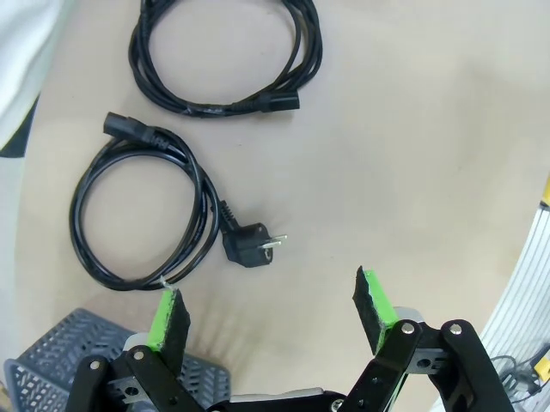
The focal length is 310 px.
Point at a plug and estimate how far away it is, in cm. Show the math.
Location: (249, 245)
Opposite edges: (220, 227), (272, 256)
Apparent size = sqrt((272 - 220)^2 + (256 - 227)^2) = 60 px
Actual size ≈ 5.3 cm
Depth = focal length * actual size / apparent size = 310 * 5.3 / 60 = 27.4 cm
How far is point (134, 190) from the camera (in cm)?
27.3
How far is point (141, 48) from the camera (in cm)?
23.4
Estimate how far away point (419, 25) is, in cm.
25.6
